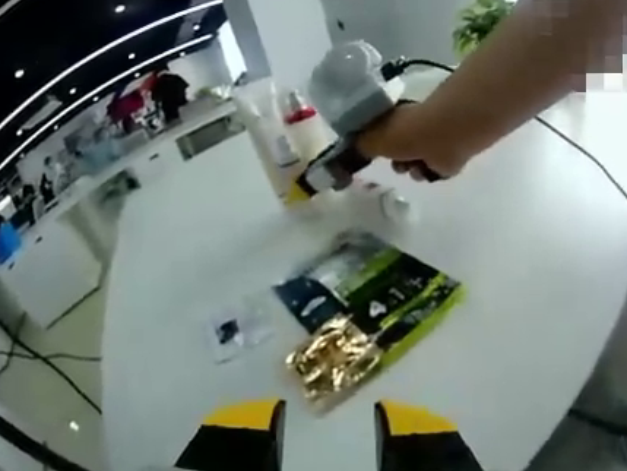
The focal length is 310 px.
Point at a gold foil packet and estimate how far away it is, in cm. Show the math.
Pixel: (341, 354)
Edges: (302, 388), (365, 333)
Apparent size = √((365 − 302)² + (388 − 333)²) = 84 px
True size ≈ 6.2 cm
Distance from the camera = focal length × true size ÷ apparent size = 310 × 6.2 ÷ 84 = 22.9 cm
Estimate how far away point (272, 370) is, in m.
0.232
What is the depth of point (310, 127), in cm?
36.8
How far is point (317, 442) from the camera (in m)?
0.177
